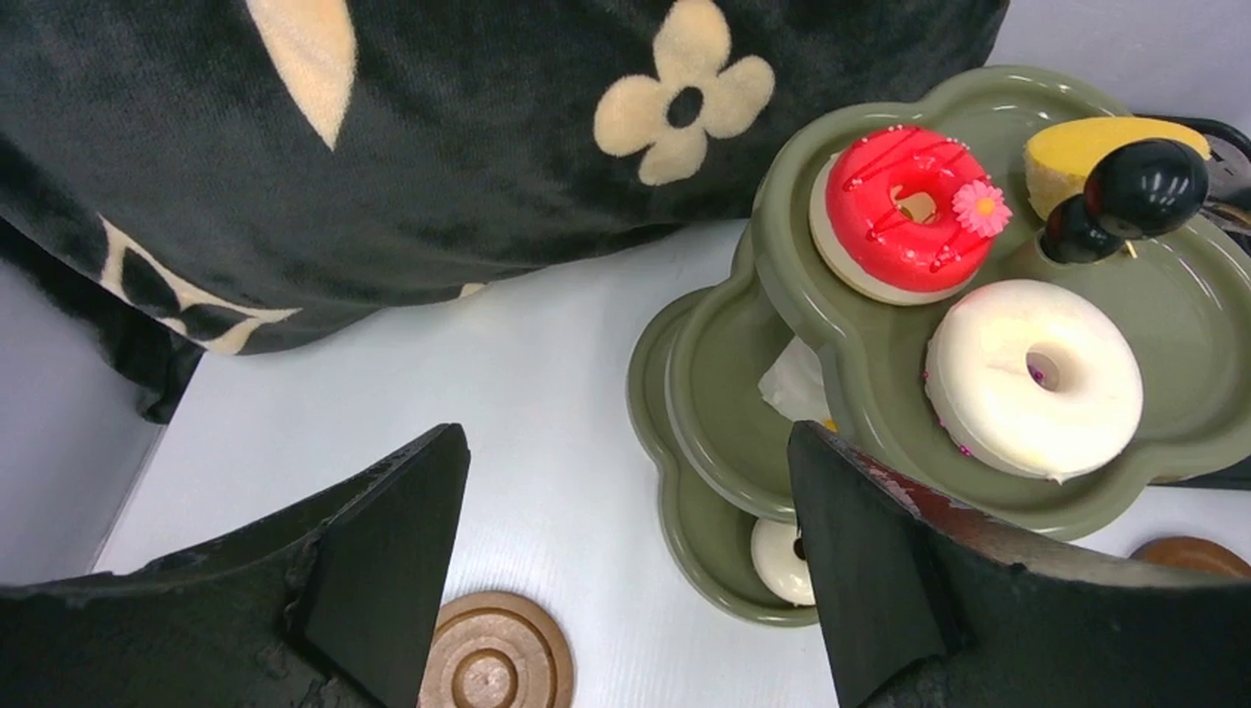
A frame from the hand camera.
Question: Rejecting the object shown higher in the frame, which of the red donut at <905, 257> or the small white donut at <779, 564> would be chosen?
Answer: the small white donut

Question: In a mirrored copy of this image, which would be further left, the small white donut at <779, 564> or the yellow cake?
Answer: the yellow cake

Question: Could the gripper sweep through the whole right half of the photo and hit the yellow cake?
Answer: yes

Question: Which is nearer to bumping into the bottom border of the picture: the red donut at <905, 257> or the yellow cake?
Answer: the red donut

